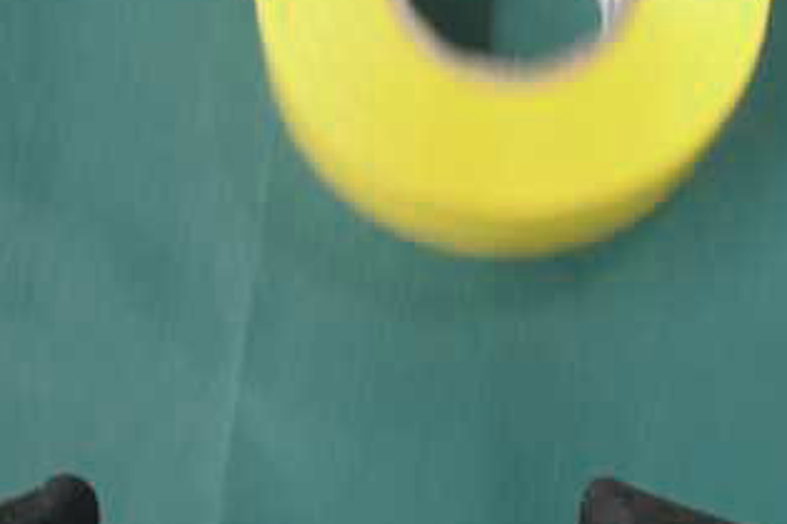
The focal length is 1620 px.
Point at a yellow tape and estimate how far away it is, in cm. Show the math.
Position in the image: (478, 155)
Endpoints: (266, 49), (758, 49)
Size in pixels = 758 - 266 = 492 px
True size ≈ 7.0 cm
Depth = focal length * true size / size in pixels = 1620 * 7.0 / 492 = 23.0 cm
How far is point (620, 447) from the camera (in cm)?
24.0
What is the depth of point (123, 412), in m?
0.240
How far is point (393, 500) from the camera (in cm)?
23.8
